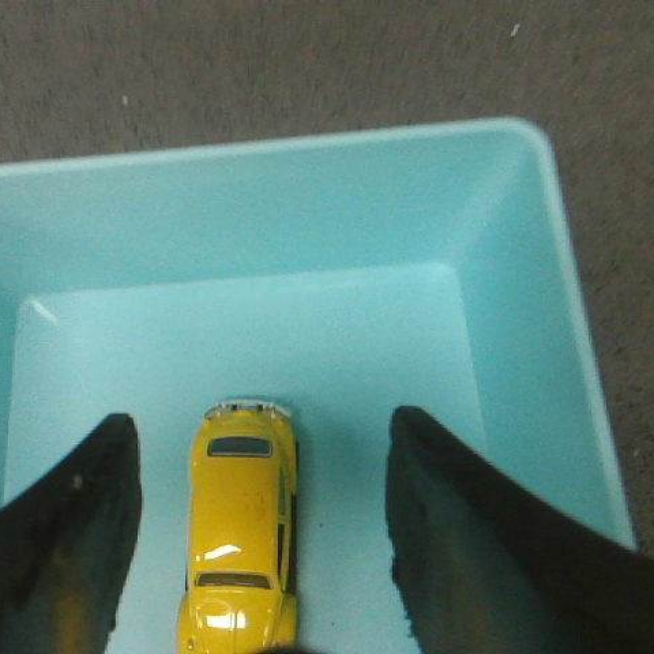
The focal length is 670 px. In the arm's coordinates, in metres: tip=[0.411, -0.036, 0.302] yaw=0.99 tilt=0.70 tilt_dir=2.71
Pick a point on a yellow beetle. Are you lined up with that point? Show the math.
Yellow beetle: pixel (239, 538)
Going straight down, the gripper lands at: (290, 513)
Gap right in the image ≈ -0.018 m
Gap up in the image ≈ -0.009 m
Image right, in the arm's axes = (cos(yaw), sin(yaw)) = (cos(0.99), sin(0.99)) = (0.549, 0.836)
Image up, in the arm's axes = (-sin(yaw), cos(yaw)) = (-0.836, 0.549)
Move = gap right × image right + gap up × image up = -0.018 × (0.549, 0.836) + (-0.009) × (-0.836, 0.549) = (-0.002, -0.020) m
Goal = tip + move = (0.411, -0.036) + (-0.002, -0.020) = (0.409, -0.056) m
Distance to move = √((-0.002)² + (-0.020)²) = 0.02010 m
Lined up (within 0.02 m)? 0.02010 ≥ 0.02, so no
